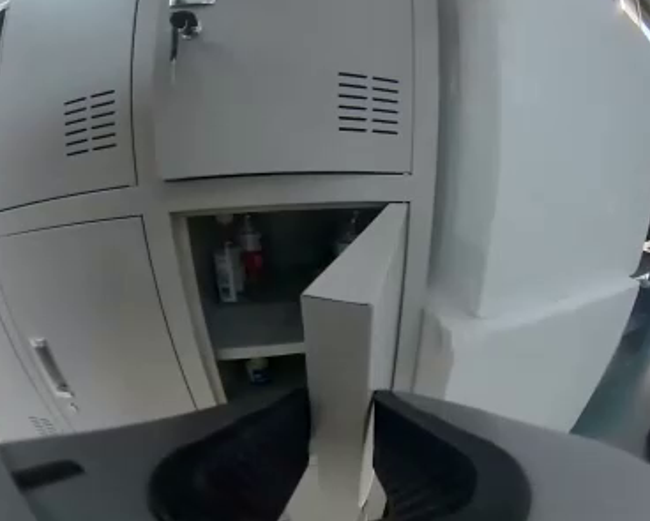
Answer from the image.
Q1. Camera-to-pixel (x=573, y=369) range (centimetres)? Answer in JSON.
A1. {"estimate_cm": 36}

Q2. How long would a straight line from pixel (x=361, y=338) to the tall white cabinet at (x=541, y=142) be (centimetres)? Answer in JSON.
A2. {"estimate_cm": 32}

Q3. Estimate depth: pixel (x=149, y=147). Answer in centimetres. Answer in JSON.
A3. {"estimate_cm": 23}

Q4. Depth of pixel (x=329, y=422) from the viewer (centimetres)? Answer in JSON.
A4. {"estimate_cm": 10}

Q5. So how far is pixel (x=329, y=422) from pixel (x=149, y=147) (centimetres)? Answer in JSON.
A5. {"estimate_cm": 29}

